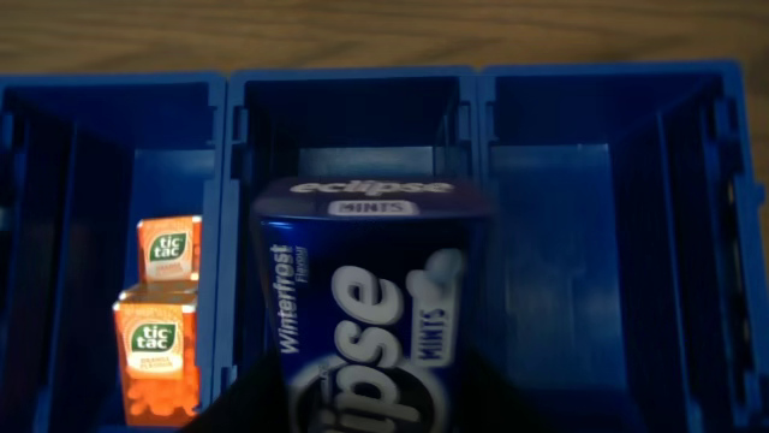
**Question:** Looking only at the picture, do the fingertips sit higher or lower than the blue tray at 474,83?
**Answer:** lower

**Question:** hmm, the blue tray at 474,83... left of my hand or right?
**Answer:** right

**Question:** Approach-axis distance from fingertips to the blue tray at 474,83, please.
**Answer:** 8.9 cm

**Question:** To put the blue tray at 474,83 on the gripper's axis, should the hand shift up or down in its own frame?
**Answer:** up

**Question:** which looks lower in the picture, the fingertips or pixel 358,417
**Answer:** pixel 358,417

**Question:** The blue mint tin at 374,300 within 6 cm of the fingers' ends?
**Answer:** yes

